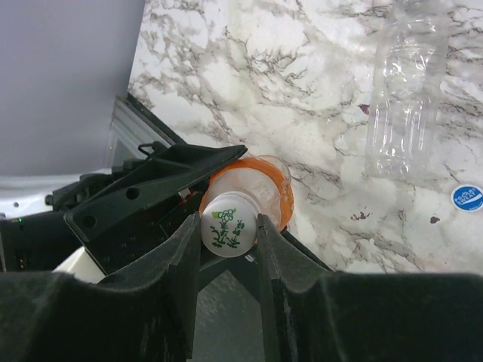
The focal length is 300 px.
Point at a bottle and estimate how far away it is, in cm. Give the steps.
Location: (410, 68)
Edges: (374, 84), (440, 92)
Apparent size = √((440 - 374)² + (92 - 84)²) = 66 px
True size ≈ 6.9 cm
Depth = focal length × true size / apparent size = 300 × 6.9 / 66 = 31.4 cm
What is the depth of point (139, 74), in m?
0.658
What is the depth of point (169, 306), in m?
0.070
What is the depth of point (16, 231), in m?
0.236
